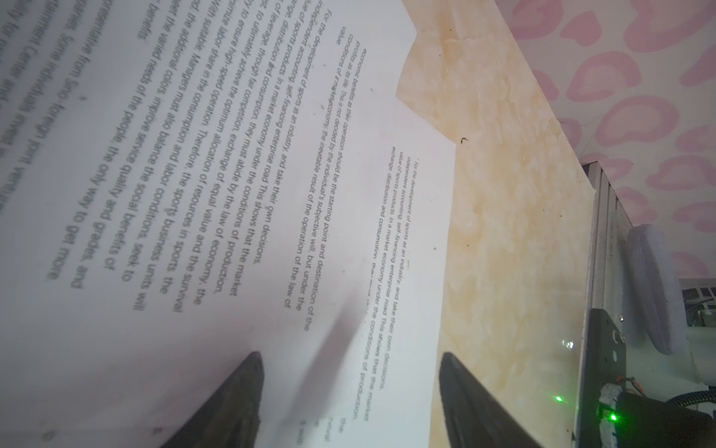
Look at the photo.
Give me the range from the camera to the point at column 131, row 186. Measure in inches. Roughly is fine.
3 inches
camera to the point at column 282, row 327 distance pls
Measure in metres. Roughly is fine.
0.10 metres
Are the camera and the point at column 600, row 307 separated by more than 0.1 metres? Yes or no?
yes
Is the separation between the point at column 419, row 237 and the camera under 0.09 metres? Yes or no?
no
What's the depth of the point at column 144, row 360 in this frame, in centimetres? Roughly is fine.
8 centimetres
